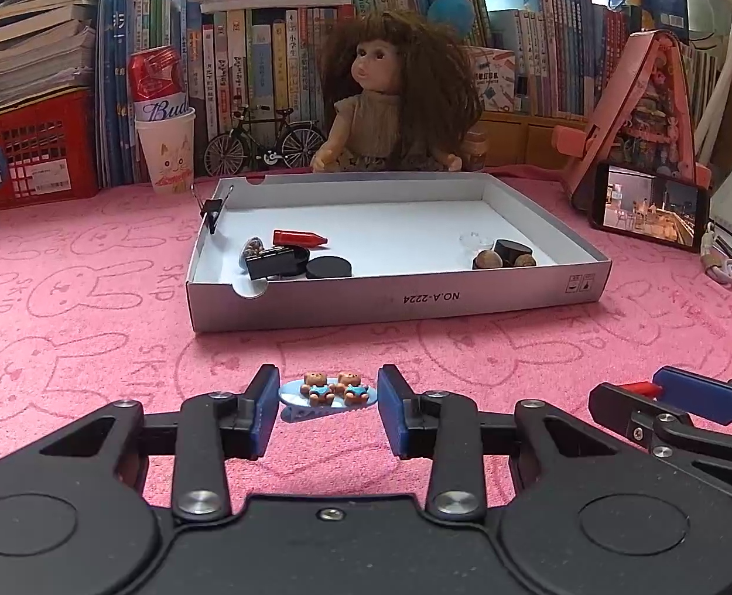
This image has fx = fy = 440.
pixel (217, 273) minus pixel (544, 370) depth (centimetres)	6.6
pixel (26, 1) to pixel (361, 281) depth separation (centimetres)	7.4
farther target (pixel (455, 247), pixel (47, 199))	pixel (47, 199)
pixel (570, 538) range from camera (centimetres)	5.1
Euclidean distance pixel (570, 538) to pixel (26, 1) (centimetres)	67.9
